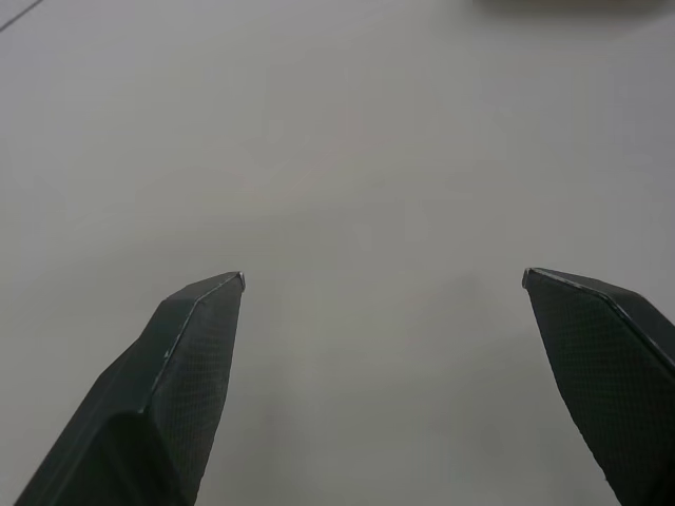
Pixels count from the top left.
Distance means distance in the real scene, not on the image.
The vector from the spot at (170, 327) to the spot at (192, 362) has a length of 7mm.
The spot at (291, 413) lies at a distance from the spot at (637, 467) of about 66mm.
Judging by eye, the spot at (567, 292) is 81mm from the camera.
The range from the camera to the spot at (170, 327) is 65mm.
